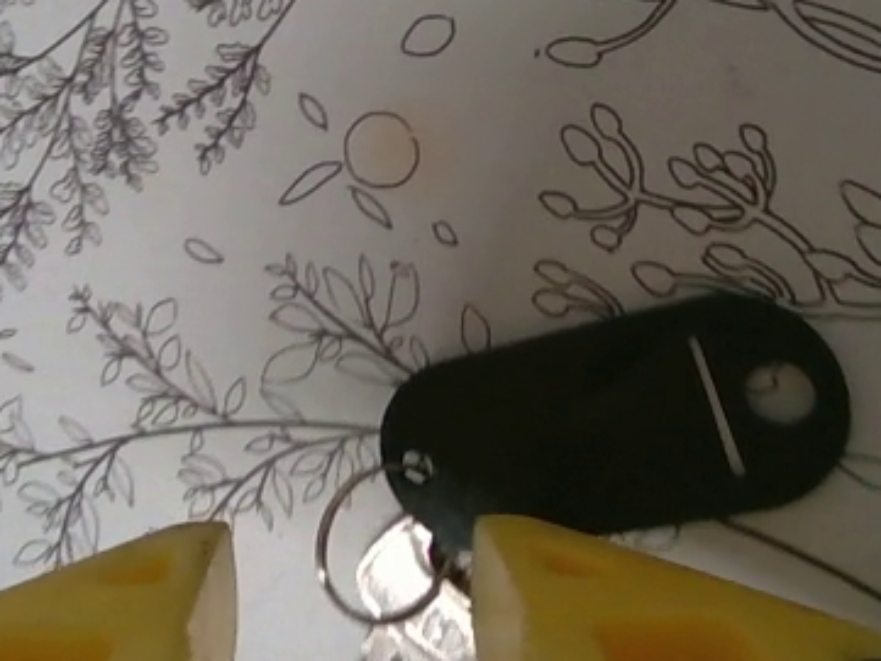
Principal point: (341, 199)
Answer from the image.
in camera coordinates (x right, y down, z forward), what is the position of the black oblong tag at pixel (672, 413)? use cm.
(3.4, 2.2, 9.7)

